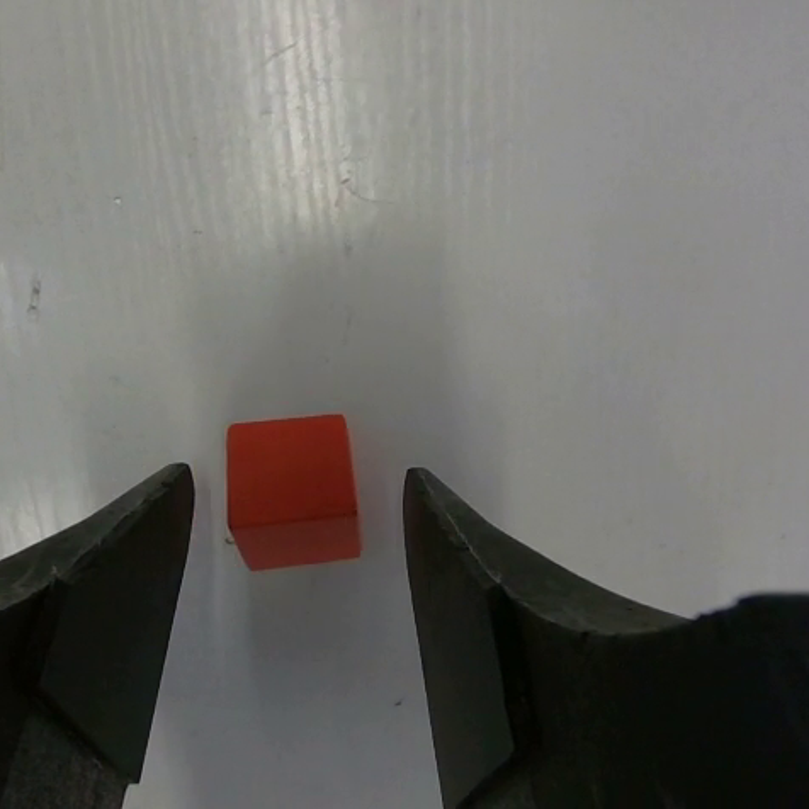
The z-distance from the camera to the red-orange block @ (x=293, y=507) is 15cm.
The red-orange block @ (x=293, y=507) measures 3cm across.
